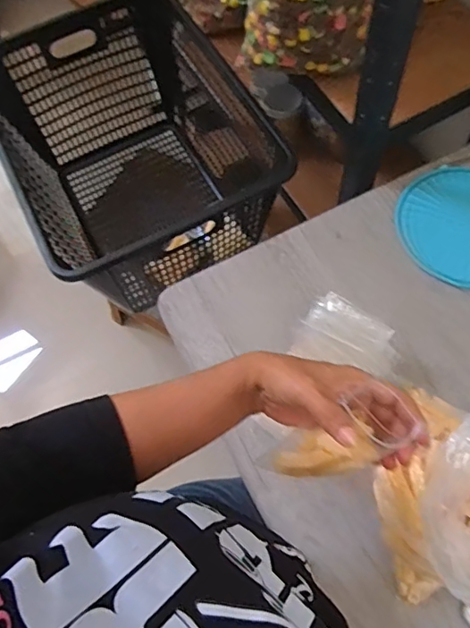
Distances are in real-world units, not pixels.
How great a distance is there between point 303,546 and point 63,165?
39.83 inches

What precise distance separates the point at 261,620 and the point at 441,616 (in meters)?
0.435

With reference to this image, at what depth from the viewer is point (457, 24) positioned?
82.8 cm

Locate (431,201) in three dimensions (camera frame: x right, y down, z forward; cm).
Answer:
(30.4, -17.4, 78.3)

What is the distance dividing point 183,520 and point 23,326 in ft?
6.343

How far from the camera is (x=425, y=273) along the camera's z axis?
74.7cm

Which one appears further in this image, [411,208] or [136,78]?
[136,78]

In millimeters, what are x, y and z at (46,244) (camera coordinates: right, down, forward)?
(-293, -108, 799)

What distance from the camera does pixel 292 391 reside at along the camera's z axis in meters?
0.398

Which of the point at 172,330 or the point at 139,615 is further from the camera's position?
the point at 172,330

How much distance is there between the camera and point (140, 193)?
120.6cm

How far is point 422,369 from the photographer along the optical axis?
2.266ft

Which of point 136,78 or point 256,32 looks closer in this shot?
point 256,32

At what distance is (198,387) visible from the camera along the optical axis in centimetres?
43.5

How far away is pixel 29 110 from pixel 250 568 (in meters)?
1.100

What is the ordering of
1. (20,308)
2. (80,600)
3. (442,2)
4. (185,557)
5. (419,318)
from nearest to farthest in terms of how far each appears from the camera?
(80,600) → (185,557) → (419,318) → (442,2) → (20,308)

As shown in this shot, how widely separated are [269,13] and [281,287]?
0.380 metres

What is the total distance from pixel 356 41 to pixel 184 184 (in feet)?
1.845

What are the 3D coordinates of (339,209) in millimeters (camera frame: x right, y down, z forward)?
(166, -166, 809)

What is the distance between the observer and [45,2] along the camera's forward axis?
2.184 metres

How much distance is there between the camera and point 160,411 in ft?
1.420

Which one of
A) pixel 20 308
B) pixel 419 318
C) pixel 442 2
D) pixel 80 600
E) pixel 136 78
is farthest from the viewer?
pixel 20 308

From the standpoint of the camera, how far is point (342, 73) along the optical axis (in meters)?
0.766
